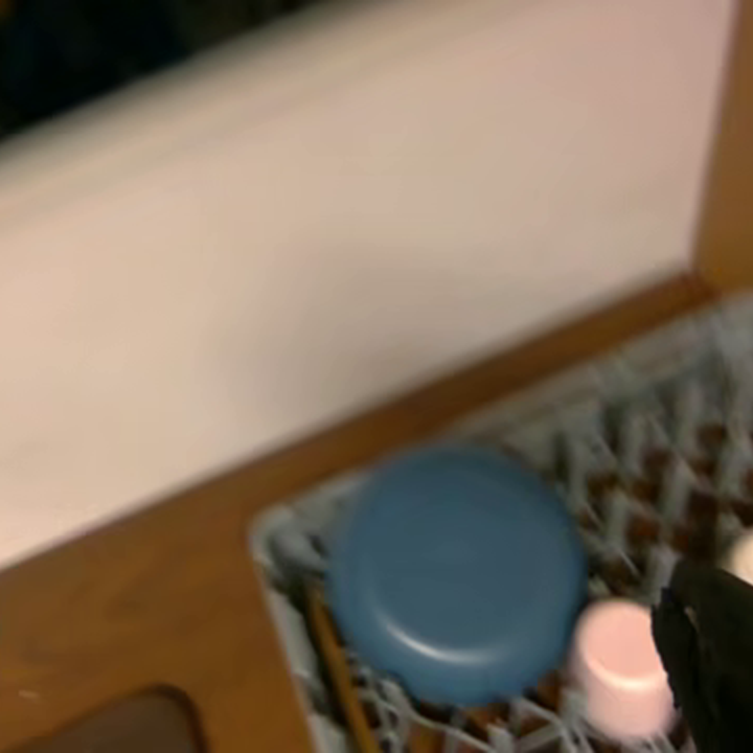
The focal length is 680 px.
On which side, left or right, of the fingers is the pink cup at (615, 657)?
Hmm, right.
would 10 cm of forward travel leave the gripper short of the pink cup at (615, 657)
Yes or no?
Yes.
